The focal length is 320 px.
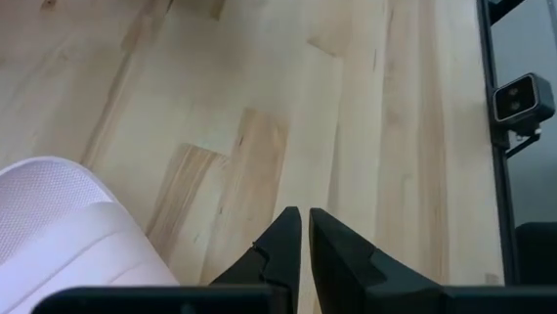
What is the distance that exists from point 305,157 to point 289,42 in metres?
0.121

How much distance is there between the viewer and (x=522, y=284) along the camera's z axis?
0.989ft

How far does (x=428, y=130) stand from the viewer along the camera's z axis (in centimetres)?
33.4

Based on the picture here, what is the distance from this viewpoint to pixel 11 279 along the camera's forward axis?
0.478ft

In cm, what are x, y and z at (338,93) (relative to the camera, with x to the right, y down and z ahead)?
(5.9, -6.2, 31.3)

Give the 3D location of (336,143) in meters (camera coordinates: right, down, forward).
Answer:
(0.053, -0.012, 0.292)

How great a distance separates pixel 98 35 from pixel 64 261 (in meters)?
0.188

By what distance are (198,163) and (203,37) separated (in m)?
0.121

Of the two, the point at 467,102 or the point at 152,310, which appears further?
the point at 467,102

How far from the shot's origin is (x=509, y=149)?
357 mm

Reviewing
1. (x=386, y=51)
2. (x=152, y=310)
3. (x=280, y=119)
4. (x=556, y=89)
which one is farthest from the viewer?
(x=556, y=89)

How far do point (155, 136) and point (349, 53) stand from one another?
0.215 m

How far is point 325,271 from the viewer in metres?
0.082

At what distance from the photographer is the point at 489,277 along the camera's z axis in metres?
0.294

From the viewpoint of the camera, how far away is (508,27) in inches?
81.47

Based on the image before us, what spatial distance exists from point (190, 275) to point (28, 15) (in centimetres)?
23.6

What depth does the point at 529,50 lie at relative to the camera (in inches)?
80.89

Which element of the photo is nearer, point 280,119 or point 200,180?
point 200,180

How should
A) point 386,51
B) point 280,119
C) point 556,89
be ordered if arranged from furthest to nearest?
point 556,89 → point 386,51 → point 280,119

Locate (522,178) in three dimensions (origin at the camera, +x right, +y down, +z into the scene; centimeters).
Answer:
(125.5, 11.1, 161.9)

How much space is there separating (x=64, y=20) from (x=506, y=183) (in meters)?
0.447

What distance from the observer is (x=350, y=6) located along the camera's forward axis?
0.364 m

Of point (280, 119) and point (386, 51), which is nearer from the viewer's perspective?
point (280, 119)
